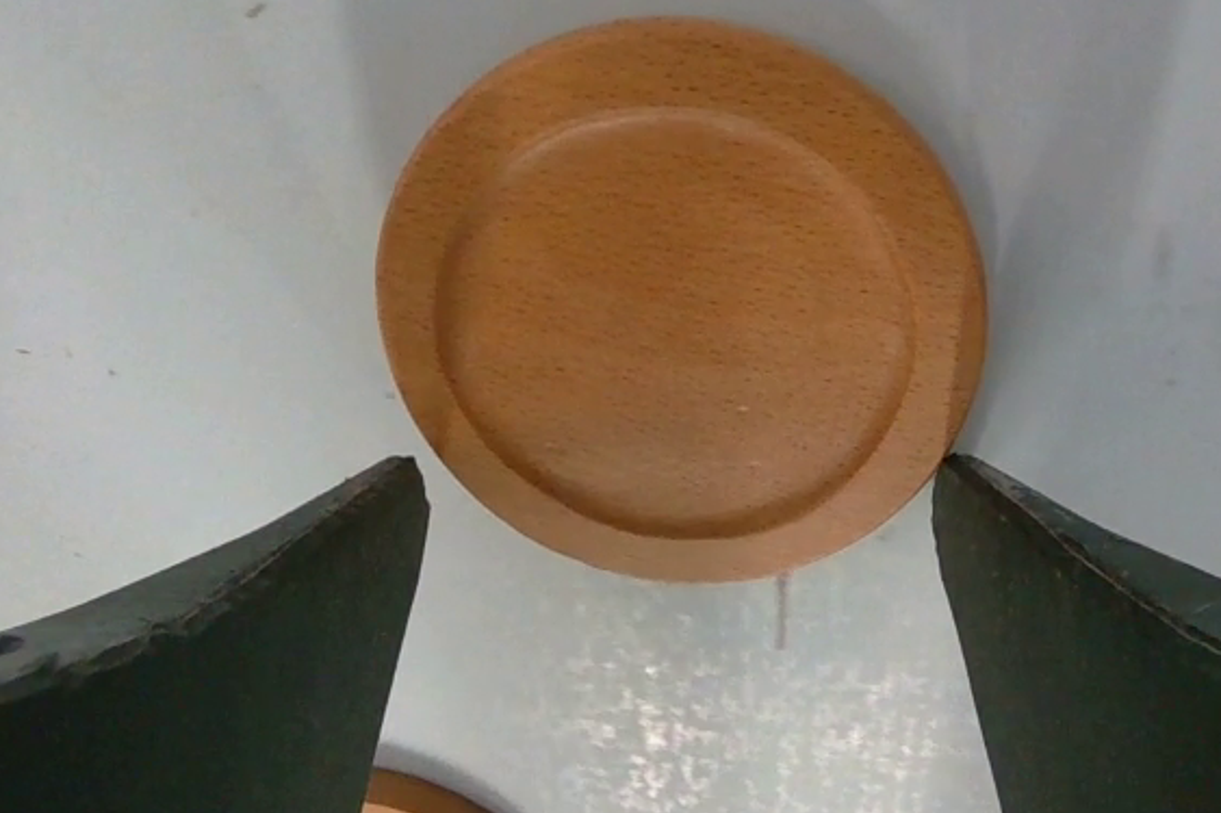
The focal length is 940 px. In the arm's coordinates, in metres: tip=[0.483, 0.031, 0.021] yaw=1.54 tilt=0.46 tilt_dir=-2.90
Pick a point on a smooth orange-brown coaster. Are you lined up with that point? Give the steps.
Smooth orange-brown coaster: pixel (682, 298)
Spot straight below the gripper: (676, 473)
Error right in the image ≈ 0.001 m
Error up in the image ≈ 0.031 m
Image right, in the arm's axes = (cos(yaw), sin(yaw)) = (cos(1.54), sin(1.54)) = (0.031, 1.000)
Image up, in the arm's axes = (-sin(yaw), cos(yaw)) = (-1.000, 0.031)
Move = error right · image right + error up · image up = 0.001 · (0.031, 1.000) + 0.031 · (-1.000, 0.031) = (-0.031, 0.002) m
Target = tip + move = (0.483, 0.031) + (-0.031, 0.002) = (0.452, 0.033) m
Distance to move = √((-0.031)² + 0.002²) = 0.031 m
Lined up (within 0.02 m)? 0.031 ≥ 0.02, so no
